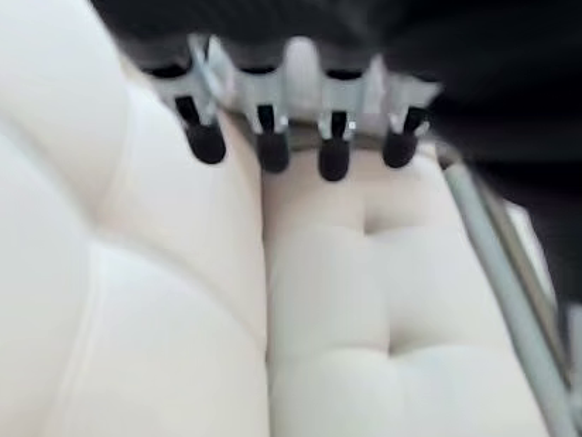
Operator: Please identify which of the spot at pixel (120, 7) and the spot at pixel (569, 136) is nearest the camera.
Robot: The spot at pixel (569, 136)
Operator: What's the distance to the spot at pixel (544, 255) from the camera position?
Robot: About 9.0 centimeters
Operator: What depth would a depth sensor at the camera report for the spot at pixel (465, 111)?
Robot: About 7.2 centimeters
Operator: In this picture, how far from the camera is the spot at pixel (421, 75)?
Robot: About 7.6 centimeters
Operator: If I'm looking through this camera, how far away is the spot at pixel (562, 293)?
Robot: About 9.1 centimeters
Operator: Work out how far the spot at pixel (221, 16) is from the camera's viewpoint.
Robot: About 8.4 centimeters
